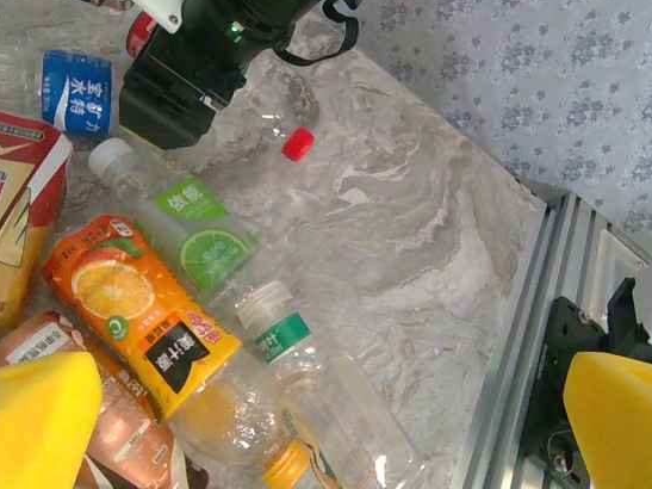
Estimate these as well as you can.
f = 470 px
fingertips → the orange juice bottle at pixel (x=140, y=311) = 219 mm
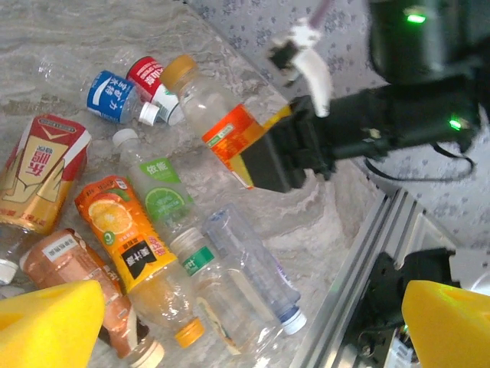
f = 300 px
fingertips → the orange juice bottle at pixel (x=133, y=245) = 257 mm
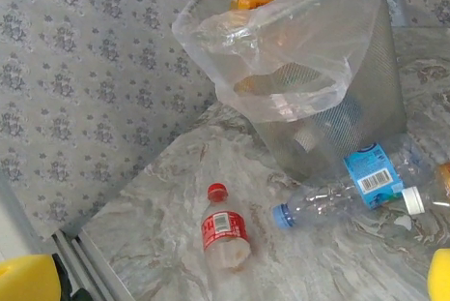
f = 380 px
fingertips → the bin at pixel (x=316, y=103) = 342 mm
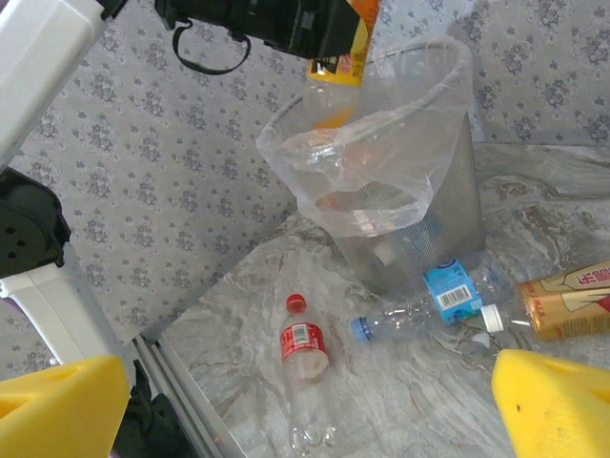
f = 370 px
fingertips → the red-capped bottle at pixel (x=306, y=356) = 414 mm
